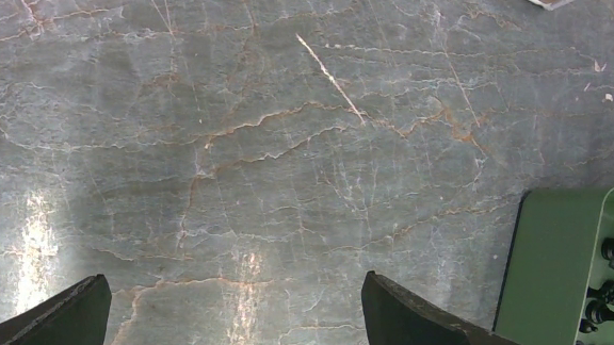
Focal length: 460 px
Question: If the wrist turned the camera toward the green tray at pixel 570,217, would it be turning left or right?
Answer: right

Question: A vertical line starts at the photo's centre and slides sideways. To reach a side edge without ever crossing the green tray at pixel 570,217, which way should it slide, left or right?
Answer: left

